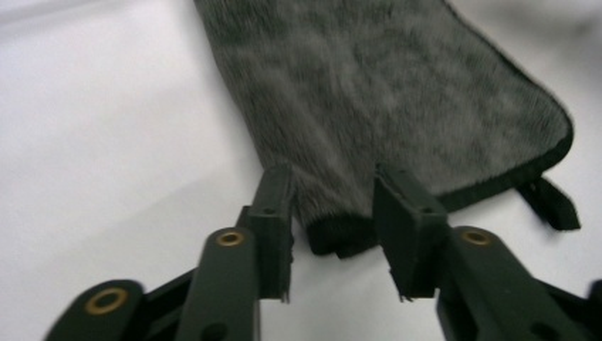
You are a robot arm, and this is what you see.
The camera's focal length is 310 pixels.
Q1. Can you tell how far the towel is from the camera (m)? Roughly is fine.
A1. 0.16m

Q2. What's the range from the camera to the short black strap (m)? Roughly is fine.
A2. 0.15m

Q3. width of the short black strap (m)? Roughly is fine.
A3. 0.02m

